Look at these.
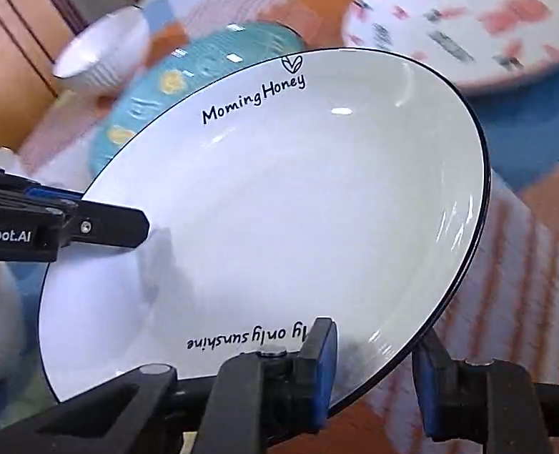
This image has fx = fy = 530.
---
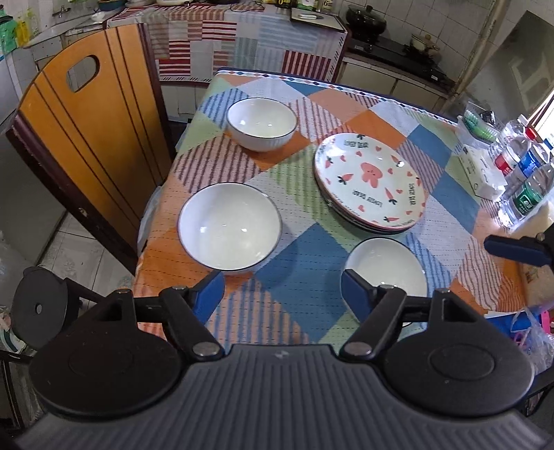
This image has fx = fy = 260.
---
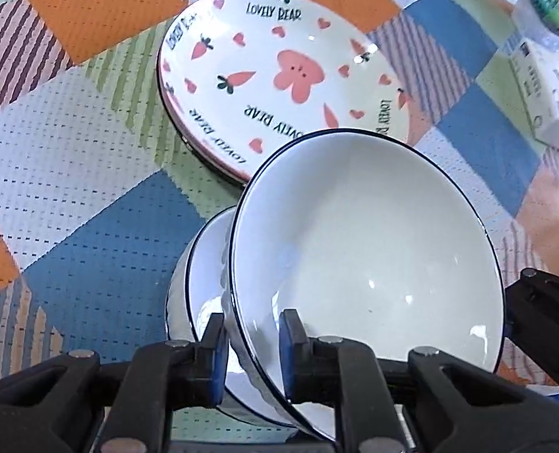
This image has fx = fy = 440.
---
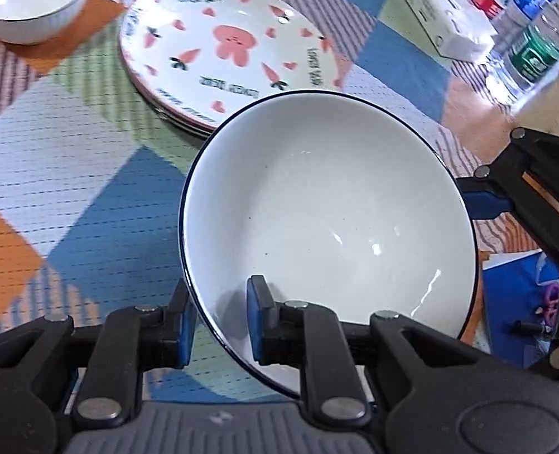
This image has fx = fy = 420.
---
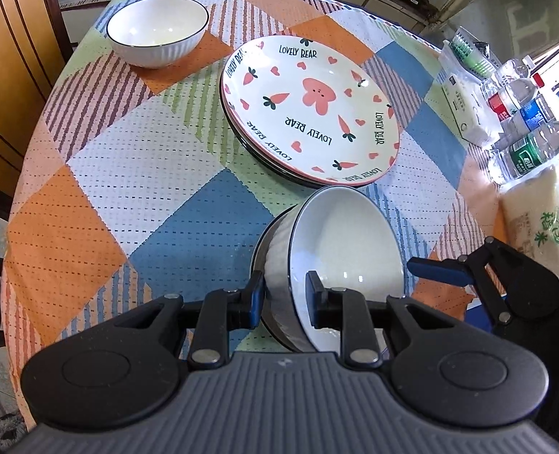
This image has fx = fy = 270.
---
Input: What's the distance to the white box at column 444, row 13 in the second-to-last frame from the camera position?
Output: 19.3 inches
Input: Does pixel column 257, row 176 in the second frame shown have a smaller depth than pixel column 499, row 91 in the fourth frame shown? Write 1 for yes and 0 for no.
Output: 1
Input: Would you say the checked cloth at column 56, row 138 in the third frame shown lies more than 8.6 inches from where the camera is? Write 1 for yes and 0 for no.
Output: 1
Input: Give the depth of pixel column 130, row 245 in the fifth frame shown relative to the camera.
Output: 8.0 inches
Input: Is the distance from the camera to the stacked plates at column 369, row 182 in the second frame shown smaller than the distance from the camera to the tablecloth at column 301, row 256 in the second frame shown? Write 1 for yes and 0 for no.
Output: 0
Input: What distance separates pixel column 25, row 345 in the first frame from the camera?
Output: 14.5 inches
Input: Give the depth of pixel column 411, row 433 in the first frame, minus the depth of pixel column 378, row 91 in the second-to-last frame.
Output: -9.0 inches
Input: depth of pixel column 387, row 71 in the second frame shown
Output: 47.5 inches
